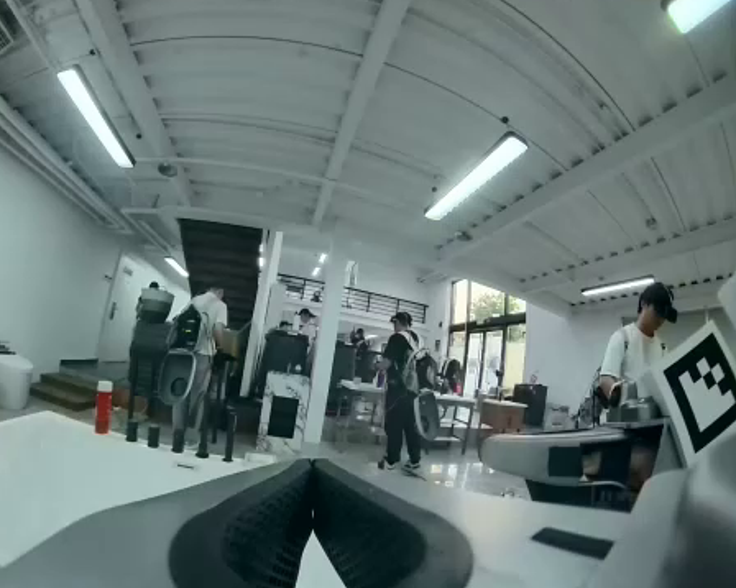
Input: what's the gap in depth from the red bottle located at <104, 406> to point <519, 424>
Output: ~3.34 meters
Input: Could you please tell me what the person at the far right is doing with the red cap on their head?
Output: The cap is black, not red.
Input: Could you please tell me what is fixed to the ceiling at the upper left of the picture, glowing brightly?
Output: A long ceiling light
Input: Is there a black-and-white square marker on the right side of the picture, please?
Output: Yes, there is a black-and-white square marker on the right.
